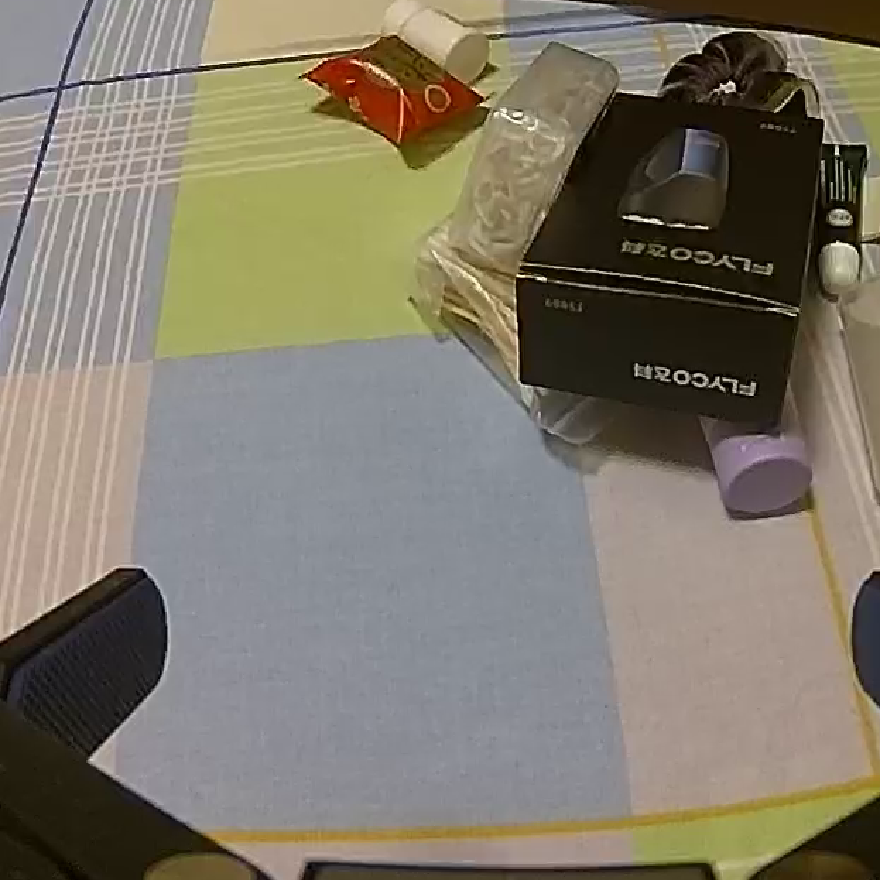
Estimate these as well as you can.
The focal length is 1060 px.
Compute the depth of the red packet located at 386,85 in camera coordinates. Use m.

0.423m

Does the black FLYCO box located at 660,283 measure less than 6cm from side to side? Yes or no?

no

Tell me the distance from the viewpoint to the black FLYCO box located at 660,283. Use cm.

28.4cm

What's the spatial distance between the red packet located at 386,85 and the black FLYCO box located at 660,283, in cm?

18.7cm

